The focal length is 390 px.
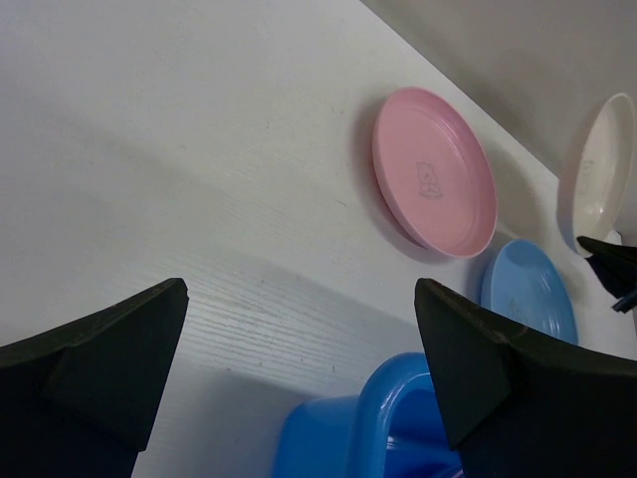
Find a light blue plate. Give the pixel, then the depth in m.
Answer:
(528,298), 0.506 m

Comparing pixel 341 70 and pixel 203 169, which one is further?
pixel 341 70

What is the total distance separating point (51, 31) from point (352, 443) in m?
0.309

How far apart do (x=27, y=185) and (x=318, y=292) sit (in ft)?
0.689

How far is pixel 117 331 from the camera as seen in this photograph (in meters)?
0.096

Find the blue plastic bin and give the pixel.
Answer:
(393, 424)

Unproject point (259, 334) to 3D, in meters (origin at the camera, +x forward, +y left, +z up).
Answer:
(0.284, 0.045, -0.065)

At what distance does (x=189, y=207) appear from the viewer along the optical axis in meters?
0.278

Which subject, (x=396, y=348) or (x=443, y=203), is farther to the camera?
(x=443, y=203)

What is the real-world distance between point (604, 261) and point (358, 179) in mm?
355

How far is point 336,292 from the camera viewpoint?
0.334m

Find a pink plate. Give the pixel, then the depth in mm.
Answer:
[435,170], 453 mm

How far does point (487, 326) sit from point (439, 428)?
25.2 cm

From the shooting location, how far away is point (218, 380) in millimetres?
259

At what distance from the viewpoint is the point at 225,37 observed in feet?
1.095

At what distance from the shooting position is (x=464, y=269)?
17.57 inches

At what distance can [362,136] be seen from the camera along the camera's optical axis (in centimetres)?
40.3

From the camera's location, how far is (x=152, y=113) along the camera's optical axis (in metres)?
0.280

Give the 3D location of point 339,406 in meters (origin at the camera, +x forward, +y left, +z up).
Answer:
(0.224, -0.011, -0.093)

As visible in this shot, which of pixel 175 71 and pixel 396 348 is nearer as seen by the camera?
pixel 175 71
